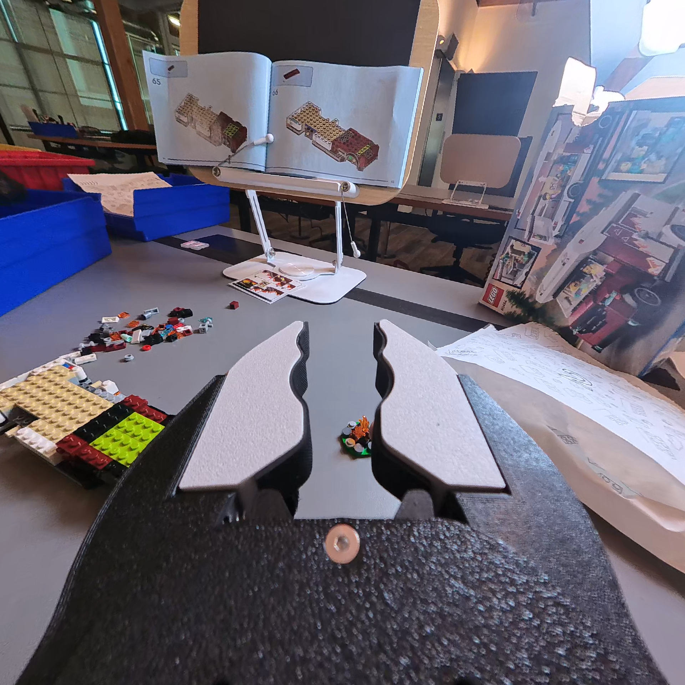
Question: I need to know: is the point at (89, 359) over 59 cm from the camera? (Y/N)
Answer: N

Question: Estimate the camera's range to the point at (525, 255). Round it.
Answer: 40 cm

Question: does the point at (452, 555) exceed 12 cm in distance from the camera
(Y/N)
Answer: N

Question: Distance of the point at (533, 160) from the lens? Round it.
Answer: 37 cm

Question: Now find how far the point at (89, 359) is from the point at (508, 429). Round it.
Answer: 37 cm

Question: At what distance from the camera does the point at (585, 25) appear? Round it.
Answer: 389 cm

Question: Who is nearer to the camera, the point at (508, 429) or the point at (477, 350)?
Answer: the point at (508, 429)

